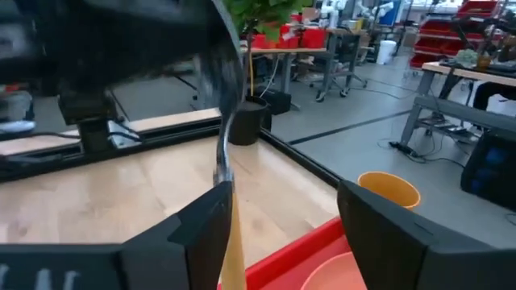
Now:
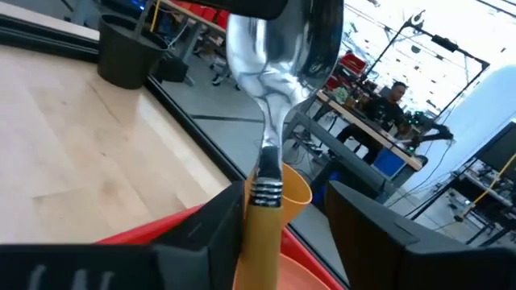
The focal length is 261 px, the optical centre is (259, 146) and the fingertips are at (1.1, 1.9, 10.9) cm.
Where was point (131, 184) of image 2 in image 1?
[270, 218]
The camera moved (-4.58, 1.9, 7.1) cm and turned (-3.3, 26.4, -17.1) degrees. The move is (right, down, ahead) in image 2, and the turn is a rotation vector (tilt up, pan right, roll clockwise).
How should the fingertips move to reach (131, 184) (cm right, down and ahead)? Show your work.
In image 1: (270, 218)
Lens distortion: small
Without the rotation = (270, 218) rotated by (3.3, -26.4, 17.1) degrees = (123, 190)
Shift in x = 123 - 131 = -8 px, too small to triangulate
Depth by eye ~ 30.5 cm
Right of the camera = (x - centre x) * depth / focal length = (131 - 259) * 30.5 / 261 = -15.0 cm
Down from the camera = (y - centre y) * depth / focal length = (184 - 146) * 30.5 / 261 = 4.4 cm
Offset = (right, down, depth) - fingertips = (-15.0, 4.4, 30.5) - (1.1, 1.9, 10.9) = (-16.1, 2.5, 19.6) cm
If I closed now, would that point be between the fingertips? no
